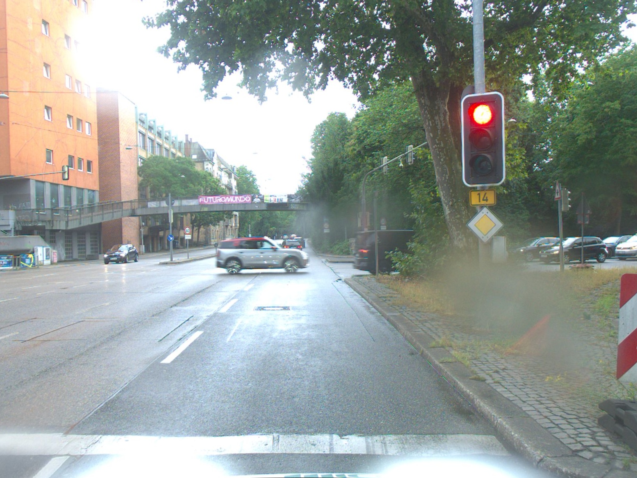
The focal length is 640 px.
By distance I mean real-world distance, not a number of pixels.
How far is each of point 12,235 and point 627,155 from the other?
5252 cm

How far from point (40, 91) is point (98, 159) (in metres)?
13.0

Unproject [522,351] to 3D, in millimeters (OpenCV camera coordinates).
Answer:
(2542, 1336, 8074)

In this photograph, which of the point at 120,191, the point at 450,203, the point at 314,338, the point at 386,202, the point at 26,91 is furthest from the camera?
the point at 120,191

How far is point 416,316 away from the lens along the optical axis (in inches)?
454

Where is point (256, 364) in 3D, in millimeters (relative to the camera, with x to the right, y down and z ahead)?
(-758, 1469, 7874)

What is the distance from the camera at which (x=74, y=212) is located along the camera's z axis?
215 ft

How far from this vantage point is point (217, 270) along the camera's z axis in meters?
29.8

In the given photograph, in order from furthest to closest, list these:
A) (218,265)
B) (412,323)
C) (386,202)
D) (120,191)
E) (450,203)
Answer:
1. (120,191)
2. (386,202)
3. (218,265)
4. (450,203)
5. (412,323)

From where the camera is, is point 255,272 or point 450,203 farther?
point 255,272

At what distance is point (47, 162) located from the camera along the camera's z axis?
198ft

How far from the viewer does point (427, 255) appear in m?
21.3

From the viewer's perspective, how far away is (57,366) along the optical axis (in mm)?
7833

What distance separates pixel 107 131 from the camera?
76889 mm

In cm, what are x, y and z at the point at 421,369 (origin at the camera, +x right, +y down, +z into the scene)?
(122, 147, 768)

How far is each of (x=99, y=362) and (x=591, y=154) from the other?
188ft

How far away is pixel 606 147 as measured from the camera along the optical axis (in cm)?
5707

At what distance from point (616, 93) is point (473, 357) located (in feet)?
187

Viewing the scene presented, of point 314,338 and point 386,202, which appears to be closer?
point 314,338

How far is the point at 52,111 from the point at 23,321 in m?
55.1

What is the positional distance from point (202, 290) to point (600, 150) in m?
52.7

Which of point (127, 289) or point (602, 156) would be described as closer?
point (127, 289)

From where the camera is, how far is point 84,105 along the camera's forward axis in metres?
68.8
